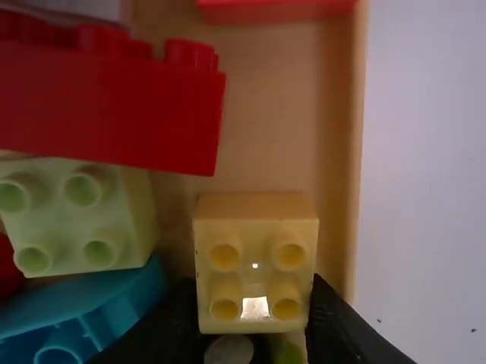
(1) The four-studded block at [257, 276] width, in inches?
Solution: 1.2 inches
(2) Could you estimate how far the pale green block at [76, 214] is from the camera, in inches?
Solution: 2.8 inches
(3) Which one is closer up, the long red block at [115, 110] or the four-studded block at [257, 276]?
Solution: the long red block
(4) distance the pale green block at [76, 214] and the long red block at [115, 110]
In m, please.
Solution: 0.033 meters
